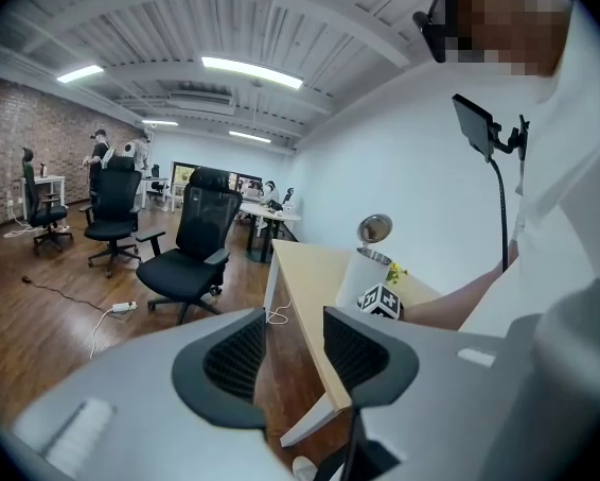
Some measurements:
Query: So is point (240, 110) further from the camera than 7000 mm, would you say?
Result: no
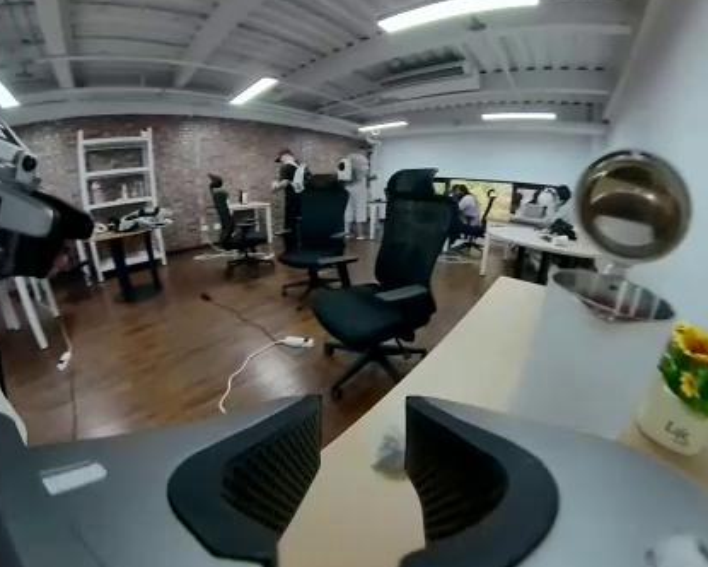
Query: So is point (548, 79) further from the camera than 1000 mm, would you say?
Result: yes
